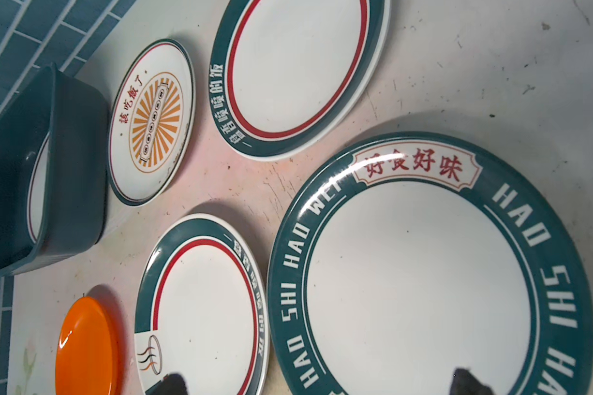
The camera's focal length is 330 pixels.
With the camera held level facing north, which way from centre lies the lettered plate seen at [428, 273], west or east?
East

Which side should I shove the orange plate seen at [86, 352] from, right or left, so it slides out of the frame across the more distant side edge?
Left

